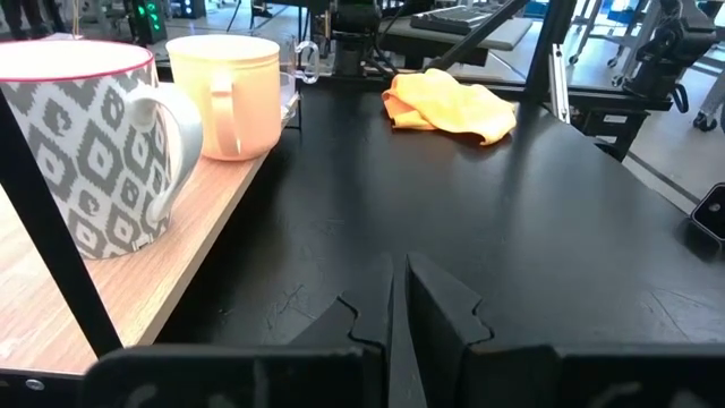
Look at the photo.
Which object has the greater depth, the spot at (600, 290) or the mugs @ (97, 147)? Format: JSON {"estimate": "spot at (600, 290)"}
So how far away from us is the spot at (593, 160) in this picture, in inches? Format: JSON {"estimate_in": 19.6}
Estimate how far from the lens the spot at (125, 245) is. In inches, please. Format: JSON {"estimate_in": 7.0}
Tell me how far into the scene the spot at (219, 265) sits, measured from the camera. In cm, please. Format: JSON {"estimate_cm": 27.6}
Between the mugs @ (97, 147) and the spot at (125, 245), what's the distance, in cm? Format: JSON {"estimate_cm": 5.2}
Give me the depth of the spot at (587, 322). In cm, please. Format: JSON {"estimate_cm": 25.9}
